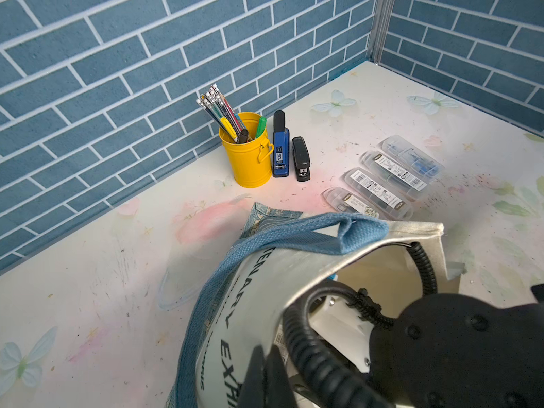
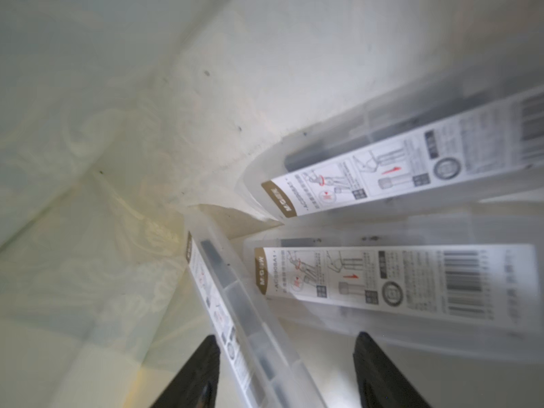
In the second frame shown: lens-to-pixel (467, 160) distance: 0.074 m
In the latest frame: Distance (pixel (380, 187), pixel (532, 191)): 0.047 m
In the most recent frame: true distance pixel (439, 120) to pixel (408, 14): 0.029 m
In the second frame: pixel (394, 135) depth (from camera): 0.078 m
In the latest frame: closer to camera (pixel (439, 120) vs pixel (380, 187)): pixel (439, 120)
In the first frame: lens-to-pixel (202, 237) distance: 0.462 m
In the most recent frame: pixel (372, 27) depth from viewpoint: 0.067 m
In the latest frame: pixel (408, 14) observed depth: 0.064 m
